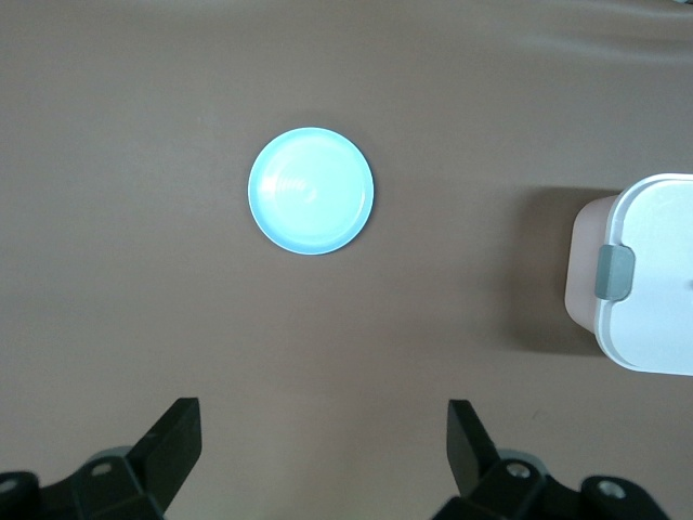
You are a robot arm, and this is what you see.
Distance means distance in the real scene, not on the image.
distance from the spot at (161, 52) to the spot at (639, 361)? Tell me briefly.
Roughly 30.3 in in a straight line.
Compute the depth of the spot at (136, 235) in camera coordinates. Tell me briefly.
Somewhere near 25.5 in.
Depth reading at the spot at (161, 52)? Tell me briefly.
About 24.3 in.
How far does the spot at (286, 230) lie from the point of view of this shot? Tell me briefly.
25.0 in.
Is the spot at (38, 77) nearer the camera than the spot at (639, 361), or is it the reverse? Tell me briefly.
The spot at (639, 361) is nearer.
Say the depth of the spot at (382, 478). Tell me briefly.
Depth: 27.0 in.
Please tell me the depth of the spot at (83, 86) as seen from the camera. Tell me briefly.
I'd say 24.5 in.
